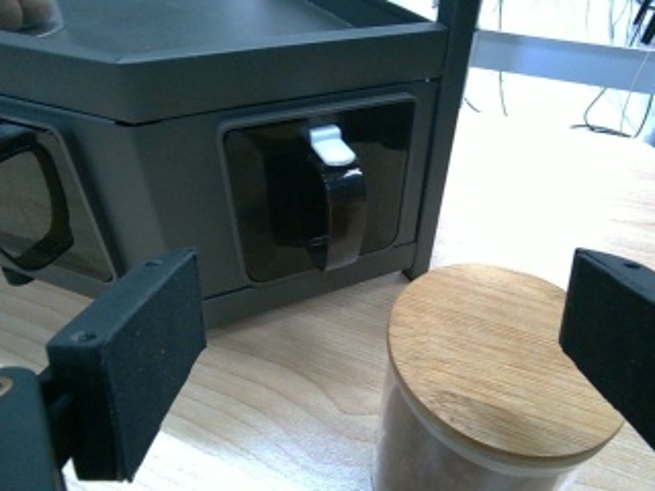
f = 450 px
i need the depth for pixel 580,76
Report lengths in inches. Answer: I'd estimate 61.2 inches.
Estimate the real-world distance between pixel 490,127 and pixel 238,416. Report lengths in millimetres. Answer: I get 306 millimetres.
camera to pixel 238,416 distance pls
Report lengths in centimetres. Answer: It's 15.9 centimetres away.
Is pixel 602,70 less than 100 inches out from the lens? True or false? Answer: True.
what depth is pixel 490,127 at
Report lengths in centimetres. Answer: Estimated at 36.2 centimetres.
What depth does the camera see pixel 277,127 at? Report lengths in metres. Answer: The camera is 0.151 metres from pixel 277,127.
